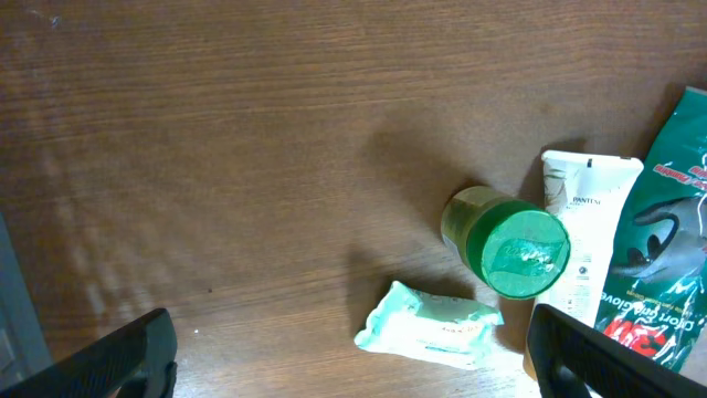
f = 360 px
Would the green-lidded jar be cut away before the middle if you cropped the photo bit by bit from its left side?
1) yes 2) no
2) no
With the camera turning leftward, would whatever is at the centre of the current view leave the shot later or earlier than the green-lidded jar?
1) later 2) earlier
1) later
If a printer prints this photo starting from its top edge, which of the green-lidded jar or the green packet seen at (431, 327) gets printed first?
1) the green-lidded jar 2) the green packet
1) the green-lidded jar
